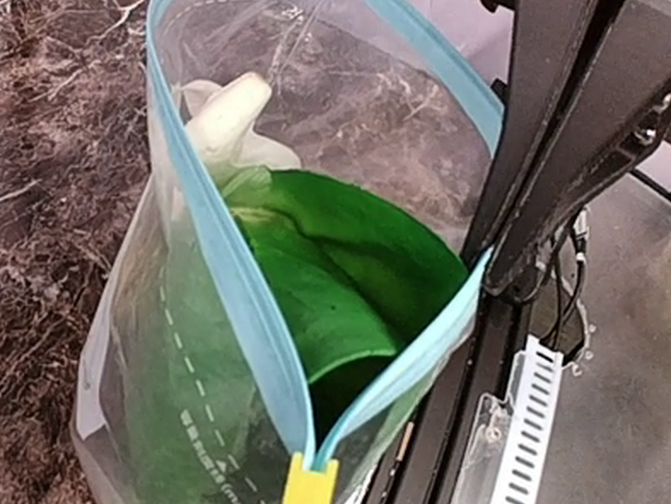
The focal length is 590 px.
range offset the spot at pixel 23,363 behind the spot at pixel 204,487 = 19.8 centimetres
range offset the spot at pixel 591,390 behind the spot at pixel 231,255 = 35.3 centimetres
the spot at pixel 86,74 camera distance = 46.9 centimetres
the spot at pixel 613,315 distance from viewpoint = 52.5 centimetres
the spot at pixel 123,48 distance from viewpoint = 50.2 centimetres
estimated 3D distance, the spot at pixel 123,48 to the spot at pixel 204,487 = 48.0 centimetres
